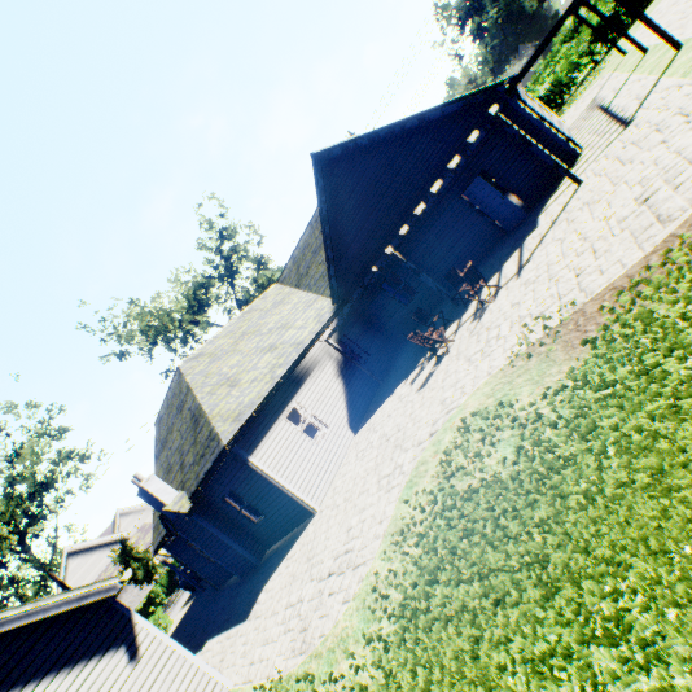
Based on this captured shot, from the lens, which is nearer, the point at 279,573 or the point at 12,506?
the point at 279,573

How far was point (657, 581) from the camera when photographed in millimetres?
2998

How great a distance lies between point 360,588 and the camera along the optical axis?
6656 millimetres

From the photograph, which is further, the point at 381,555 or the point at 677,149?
the point at 677,149

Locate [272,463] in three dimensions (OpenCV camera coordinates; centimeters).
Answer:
(-232, 369, 1262)

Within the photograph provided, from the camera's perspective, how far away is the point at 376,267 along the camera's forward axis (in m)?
15.3

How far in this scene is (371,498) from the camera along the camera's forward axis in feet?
30.1

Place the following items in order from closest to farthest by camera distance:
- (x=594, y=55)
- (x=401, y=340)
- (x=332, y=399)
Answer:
(x=332, y=399)
(x=401, y=340)
(x=594, y=55)

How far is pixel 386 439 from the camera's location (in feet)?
37.0

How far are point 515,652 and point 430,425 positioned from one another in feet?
18.6

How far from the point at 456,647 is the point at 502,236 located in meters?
15.0

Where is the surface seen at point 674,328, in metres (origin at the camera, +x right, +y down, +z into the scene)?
(3.45, -0.17, 4.66)

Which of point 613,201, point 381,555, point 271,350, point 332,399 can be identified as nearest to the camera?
point 381,555

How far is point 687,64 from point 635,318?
32.3ft

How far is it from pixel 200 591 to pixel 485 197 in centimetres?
2499

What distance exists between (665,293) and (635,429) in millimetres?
2148

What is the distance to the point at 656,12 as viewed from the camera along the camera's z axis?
20996mm

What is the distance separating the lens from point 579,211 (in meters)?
10.4

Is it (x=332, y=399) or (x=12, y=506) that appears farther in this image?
(x=12, y=506)

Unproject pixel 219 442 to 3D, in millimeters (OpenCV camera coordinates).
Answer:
(-3915, 2985, 12342)

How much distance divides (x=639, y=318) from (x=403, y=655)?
4869 mm

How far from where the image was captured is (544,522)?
4251 mm

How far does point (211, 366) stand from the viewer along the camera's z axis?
58.3 feet
